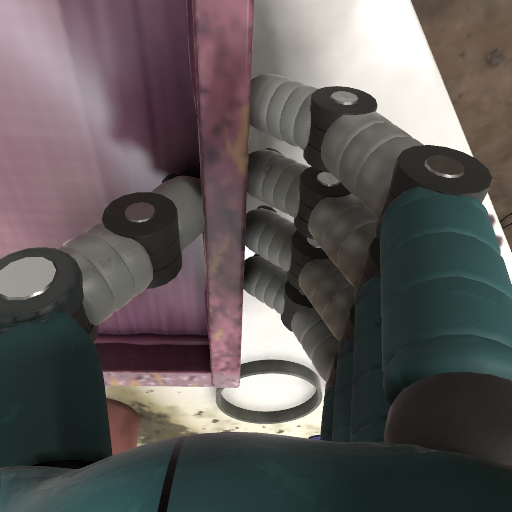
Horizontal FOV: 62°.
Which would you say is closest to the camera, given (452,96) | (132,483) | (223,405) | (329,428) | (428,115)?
(132,483)

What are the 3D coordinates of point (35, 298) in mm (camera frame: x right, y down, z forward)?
(-48, 9, 92)

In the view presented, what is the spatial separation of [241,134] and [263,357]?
0.195m

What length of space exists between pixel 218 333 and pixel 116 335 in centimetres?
6.1

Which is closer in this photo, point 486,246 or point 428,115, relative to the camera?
point 486,246

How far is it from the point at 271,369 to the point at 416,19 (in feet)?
0.685

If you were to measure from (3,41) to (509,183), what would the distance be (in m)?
1.150

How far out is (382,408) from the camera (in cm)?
7.0

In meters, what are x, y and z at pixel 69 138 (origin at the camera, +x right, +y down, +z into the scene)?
(-0.060, -0.038, 0.135)

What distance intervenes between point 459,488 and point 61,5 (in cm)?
13.1

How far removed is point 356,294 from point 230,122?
5.5 cm

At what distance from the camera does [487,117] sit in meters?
0.911

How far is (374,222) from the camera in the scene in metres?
0.105

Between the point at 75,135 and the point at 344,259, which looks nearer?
the point at 344,259

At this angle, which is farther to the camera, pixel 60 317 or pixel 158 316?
pixel 158 316

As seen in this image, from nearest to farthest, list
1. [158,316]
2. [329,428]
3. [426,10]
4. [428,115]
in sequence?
[329,428] < [428,115] < [158,316] < [426,10]

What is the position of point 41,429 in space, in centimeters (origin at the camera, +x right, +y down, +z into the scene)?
(-3.6, 2.9, 7.2)

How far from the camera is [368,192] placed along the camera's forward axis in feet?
0.291

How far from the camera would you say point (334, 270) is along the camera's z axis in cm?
12.5

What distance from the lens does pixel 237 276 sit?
150 mm

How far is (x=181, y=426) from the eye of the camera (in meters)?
0.348

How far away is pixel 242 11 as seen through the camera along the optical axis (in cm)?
9.2

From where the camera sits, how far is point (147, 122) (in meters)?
0.132
